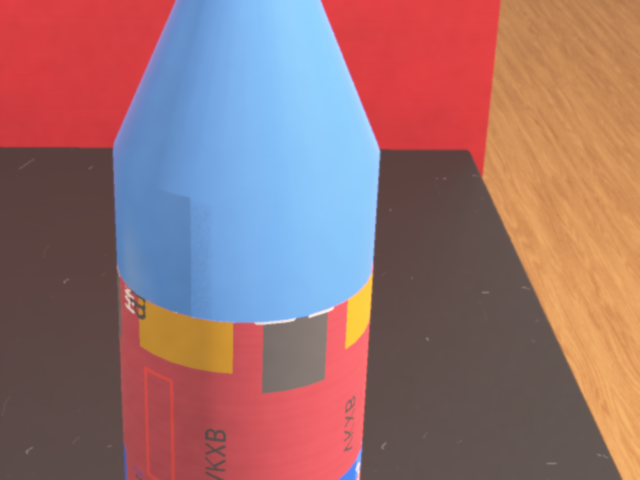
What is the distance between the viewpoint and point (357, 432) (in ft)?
1.290

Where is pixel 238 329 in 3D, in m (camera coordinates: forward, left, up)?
(0.348, 0.022, -0.024)

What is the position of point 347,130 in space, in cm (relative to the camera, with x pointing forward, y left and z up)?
(34.5, -0.7, 3.0)

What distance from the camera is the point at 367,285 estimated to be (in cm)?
37.2

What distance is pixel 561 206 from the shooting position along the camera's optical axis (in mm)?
2374

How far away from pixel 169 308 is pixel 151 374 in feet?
0.084

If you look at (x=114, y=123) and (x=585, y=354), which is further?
(x=585, y=354)

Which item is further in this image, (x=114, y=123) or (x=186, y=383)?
(x=114, y=123)

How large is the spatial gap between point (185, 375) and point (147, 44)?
1.607ft

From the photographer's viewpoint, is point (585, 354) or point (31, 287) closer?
point (31, 287)

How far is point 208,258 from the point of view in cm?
34.0

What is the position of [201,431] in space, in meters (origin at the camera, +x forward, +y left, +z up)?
(0.365, 0.034, -0.055)

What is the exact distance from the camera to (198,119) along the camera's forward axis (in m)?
0.332

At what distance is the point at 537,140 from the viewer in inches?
105.04

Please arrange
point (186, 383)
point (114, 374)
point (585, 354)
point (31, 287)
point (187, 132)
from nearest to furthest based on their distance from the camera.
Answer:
1. point (187, 132)
2. point (186, 383)
3. point (114, 374)
4. point (31, 287)
5. point (585, 354)

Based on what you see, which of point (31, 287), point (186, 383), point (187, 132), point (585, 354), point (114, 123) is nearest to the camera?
point (187, 132)

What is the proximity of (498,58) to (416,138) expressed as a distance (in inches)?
92.72

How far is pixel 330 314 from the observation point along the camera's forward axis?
357 mm

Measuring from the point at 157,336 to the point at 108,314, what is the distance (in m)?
0.295

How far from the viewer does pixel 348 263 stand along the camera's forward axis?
355mm

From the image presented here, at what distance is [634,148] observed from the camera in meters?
2.648

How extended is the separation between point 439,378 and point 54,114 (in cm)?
35.4

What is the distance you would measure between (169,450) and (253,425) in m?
0.029
